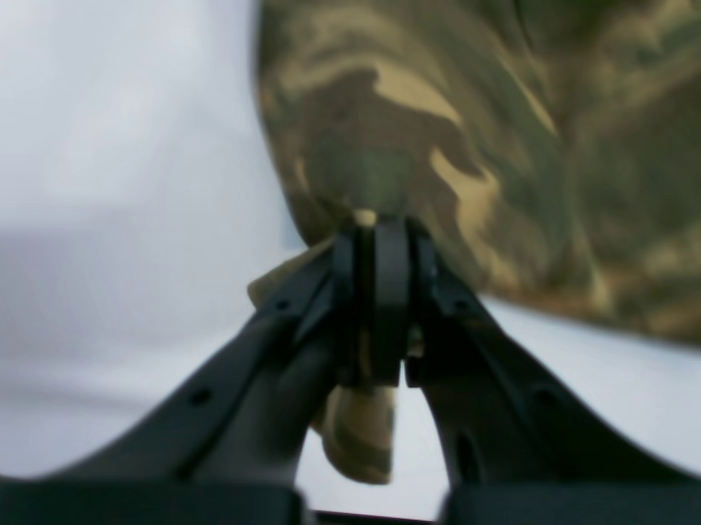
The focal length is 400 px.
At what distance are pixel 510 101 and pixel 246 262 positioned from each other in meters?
0.14

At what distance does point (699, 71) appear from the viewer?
146mm

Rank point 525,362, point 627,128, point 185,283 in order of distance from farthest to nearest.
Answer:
point 185,283 → point 627,128 → point 525,362

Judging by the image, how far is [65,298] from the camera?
230 millimetres

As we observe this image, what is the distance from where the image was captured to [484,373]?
2.74 inches

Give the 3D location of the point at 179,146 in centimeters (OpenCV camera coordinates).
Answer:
(-8.3, -5.7, 20.2)

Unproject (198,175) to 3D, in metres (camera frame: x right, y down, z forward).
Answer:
(-0.074, -0.043, 0.202)

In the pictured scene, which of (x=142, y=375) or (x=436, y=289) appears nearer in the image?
(x=436, y=289)

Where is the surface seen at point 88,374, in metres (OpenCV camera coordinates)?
(-0.148, 0.064, 0.234)

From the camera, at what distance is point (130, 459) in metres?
0.05

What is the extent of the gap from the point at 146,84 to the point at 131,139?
0.03m

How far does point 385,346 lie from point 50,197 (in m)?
0.22

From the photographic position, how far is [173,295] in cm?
21.4

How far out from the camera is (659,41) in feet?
0.47

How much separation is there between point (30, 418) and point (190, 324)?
0.13 m

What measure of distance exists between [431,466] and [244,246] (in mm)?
142

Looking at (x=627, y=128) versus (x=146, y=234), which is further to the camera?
(x=146, y=234)

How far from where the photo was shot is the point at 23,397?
0.24 meters

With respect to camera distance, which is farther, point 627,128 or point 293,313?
point 627,128

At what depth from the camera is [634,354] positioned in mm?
176

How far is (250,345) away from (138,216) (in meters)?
0.17

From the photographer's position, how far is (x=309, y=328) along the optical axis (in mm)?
83

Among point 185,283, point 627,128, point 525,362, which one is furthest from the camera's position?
point 185,283
